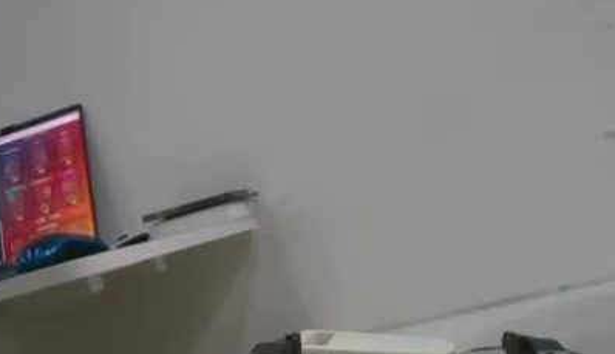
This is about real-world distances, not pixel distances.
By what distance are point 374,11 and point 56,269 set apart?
53.1cm

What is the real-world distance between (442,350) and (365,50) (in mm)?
482

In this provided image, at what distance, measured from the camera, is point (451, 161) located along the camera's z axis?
71.3cm

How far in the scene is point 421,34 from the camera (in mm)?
729

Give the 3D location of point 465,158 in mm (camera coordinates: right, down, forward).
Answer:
(225, -26, 706)

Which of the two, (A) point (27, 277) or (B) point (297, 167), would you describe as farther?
(B) point (297, 167)

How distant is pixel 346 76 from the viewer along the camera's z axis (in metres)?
0.768

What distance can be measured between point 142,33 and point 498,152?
601 mm

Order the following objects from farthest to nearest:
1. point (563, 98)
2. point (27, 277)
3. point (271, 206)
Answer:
point (271, 206), point (563, 98), point (27, 277)

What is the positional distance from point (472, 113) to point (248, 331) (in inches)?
19.18

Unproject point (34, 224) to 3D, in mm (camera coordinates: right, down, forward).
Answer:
(-476, 88, 959)

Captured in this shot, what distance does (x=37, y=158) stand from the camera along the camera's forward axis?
0.967 metres

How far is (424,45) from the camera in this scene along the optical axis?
0.728 metres

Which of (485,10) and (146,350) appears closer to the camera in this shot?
(485,10)

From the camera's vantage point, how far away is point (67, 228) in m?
0.932

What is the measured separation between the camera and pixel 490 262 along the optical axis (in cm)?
69.4

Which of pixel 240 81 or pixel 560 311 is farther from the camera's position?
pixel 240 81

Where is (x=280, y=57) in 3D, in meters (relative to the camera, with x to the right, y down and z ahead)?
(-0.037, -0.178, 0.806)

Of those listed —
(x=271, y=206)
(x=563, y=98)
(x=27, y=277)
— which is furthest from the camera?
(x=271, y=206)

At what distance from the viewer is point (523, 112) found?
679mm

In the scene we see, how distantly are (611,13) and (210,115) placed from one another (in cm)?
59.7

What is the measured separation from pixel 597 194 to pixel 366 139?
1.082 ft

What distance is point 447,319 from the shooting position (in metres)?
0.698
